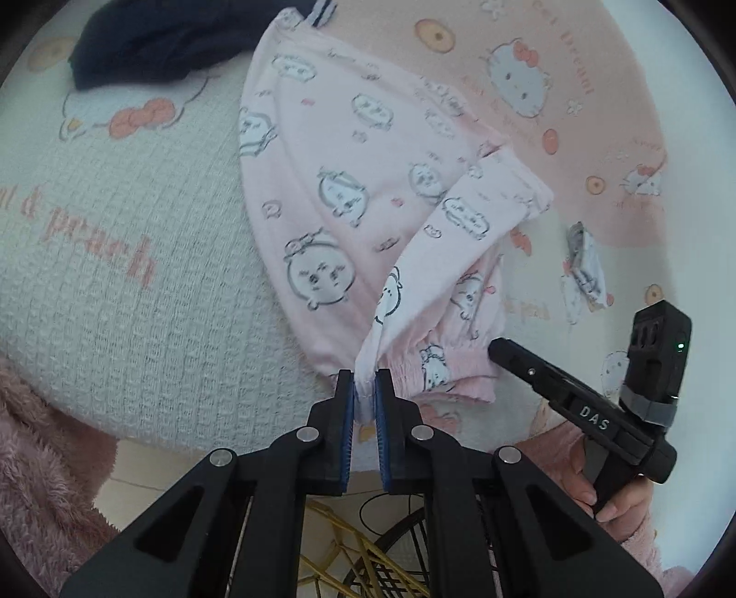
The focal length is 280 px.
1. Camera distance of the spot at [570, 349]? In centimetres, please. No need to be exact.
33 cm
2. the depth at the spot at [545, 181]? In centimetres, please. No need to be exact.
41 cm
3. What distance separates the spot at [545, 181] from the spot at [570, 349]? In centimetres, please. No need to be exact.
31 cm
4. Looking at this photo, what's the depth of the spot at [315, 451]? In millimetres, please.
71 mm
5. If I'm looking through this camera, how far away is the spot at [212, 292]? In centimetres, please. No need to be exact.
12 cm
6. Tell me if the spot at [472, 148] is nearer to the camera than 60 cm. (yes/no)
Yes
